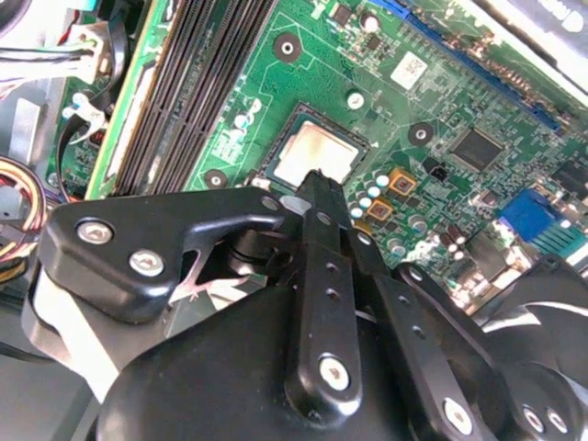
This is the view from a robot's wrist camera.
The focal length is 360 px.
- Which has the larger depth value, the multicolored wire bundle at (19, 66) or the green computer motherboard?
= green computer motherboard
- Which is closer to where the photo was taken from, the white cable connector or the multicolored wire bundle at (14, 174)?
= white cable connector
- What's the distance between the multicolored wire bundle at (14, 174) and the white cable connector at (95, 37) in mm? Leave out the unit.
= 74
